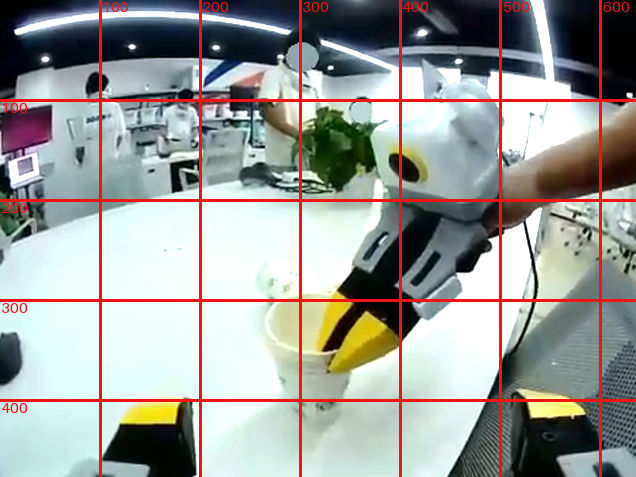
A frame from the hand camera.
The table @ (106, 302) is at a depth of thirty-nine centimetres.
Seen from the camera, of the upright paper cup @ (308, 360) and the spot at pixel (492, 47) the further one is the spot at pixel (492, 47).
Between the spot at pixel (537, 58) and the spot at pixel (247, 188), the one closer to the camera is the spot at pixel (247, 188).
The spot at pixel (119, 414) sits twenty-one centimetres from the camera.
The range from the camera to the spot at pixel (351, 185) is ninety-three centimetres.
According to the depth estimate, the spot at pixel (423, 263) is eighteen centimetres from the camera.
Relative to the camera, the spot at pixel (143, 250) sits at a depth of fifty-eight centimetres.
